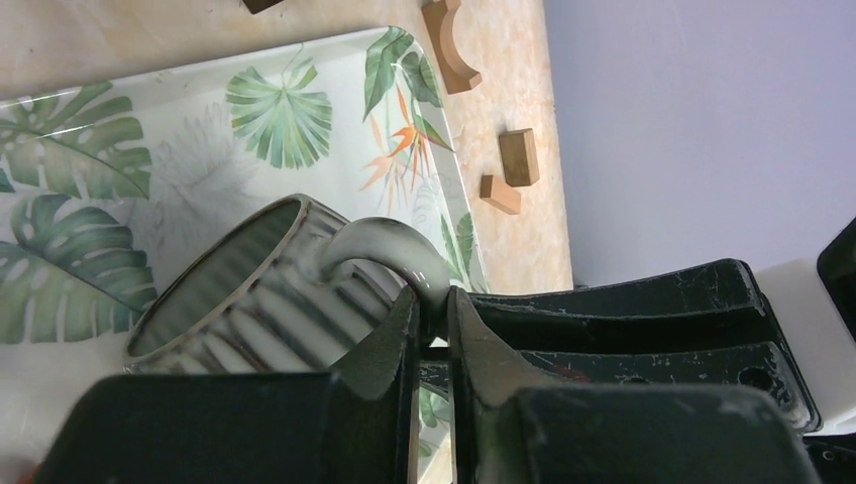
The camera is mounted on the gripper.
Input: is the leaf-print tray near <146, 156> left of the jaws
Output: yes
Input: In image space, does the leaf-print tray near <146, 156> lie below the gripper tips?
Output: No.
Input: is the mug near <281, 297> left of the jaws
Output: yes
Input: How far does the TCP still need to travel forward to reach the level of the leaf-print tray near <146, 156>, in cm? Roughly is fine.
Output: It's 7 centimetres.
